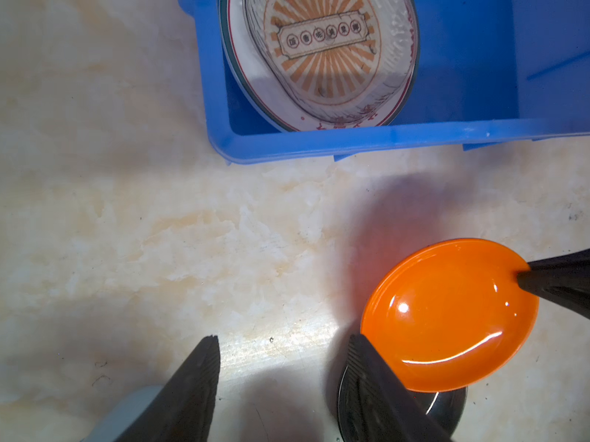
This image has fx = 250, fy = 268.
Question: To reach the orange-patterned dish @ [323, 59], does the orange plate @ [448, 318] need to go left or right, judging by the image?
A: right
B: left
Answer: B: left

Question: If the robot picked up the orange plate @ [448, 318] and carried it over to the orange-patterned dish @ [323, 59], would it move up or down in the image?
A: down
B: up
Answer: B: up

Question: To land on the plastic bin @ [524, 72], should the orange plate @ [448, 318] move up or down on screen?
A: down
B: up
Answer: B: up

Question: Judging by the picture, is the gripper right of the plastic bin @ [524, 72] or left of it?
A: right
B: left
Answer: B: left

